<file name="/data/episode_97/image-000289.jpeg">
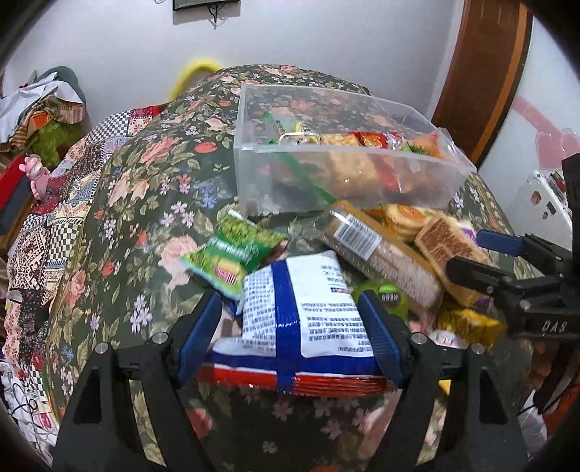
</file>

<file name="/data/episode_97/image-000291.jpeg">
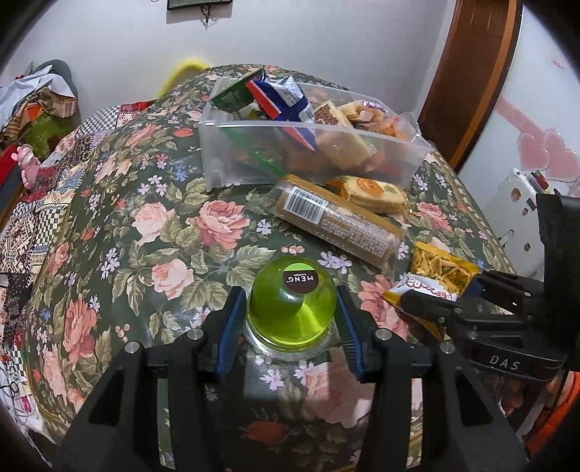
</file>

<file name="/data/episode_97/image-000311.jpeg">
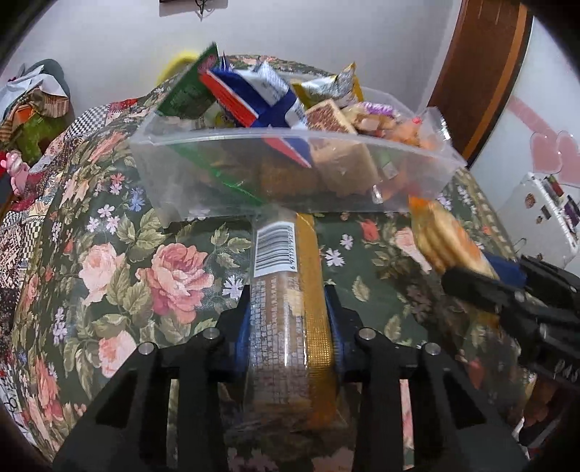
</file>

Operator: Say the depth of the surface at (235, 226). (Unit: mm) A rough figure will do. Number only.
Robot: 158
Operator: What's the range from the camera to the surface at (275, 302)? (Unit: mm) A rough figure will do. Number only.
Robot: 92
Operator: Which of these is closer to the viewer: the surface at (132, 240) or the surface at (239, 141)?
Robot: surface at (239, 141)
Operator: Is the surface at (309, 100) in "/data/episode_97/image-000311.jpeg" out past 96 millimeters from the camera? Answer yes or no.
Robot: yes
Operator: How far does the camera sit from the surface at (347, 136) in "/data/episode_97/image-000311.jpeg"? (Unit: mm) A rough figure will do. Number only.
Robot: 118
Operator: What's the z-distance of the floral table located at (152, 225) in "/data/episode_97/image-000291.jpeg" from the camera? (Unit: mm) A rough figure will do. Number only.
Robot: 173
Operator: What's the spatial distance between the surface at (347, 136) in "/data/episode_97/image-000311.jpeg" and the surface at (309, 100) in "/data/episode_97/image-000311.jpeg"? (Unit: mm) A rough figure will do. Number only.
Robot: 119
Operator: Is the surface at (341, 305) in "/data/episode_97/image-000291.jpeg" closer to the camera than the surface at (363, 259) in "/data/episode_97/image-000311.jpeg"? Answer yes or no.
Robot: yes
